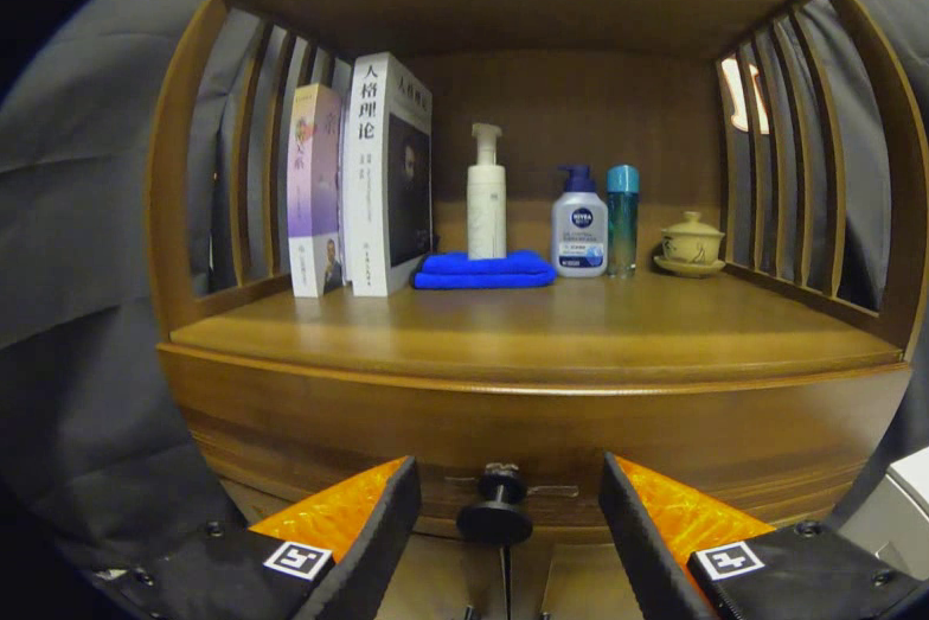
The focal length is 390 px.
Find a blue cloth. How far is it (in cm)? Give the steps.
Location: (448, 273)
Edges: (418, 272), (552, 268)
Size in the image = √((552 - 418)² + (272 - 268)²) = 134 px
Real size ≈ 12.7 cm
Distance from the camera = focal length × real size / size in the image = 390 × 12.7 / 134 = 37.0 cm
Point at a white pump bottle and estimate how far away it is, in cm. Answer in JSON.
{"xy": [486, 174], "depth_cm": 39.3}
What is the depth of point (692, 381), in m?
0.176
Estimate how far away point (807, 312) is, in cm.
26.8
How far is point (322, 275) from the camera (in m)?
0.339
